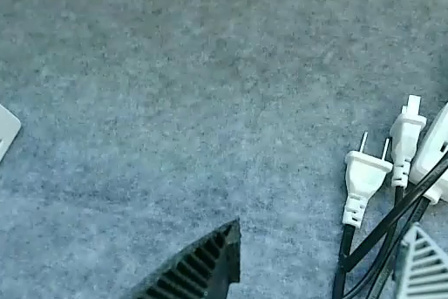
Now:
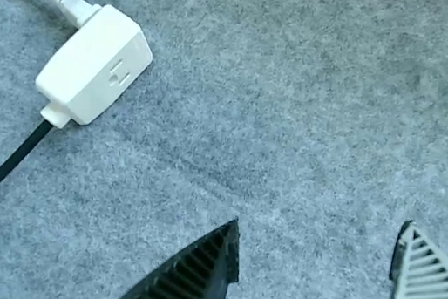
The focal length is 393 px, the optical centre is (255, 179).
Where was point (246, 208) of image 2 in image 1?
[126, 211]
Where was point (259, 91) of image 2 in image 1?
[115, 118]
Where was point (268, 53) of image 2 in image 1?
[115, 89]
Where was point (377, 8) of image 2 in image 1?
[194, 28]
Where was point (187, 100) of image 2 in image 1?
[58, 145]
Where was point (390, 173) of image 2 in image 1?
[237, 143]
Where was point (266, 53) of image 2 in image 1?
[114, 89]
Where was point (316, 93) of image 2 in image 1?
[162, 105]
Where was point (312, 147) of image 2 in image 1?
[169, 146]
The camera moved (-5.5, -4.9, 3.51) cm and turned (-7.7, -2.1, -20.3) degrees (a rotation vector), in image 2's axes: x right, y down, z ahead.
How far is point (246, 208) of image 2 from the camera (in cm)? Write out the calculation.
Match in image 1: (126, 211)
Lens distortion: small
Corrected for the turn = (126, 211) rotated by (7.7, 2.1, 20.3) degrees = (147, 115)
Parallax in x = 147 - 246 = -99 px
Pixels from centre = 147 - 255 = -108 px
Depth = (focal length * move right - pixels from centre * move ahead) / parallax = (393 * (-5.5) - (-108) * 3.51) / (-99) = (-2161.5 - (-379.08)) / (-99) = -1782.42 / (-99) = 18.0 cm
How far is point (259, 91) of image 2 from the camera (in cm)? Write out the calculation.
Match in image 1: (115, 118)
Lens distortion: small
Corrected for the turn = (115, 118) rotated by (7.7, 2.1, 20.3) degrees = (166, 20)
Parallax in x = 166 - 259 = -93 px
Pixels from centre = 166 - 255 = -89 px
Depth = (focal length * move right - pixels from centre * move ahead) / parallax = (393 * (-5.5) - (-89) * 3.51) / (-93) = (-2161.5 - (-312.39)) / (-93) = -1849.11 / (-93) = 19.9 cm
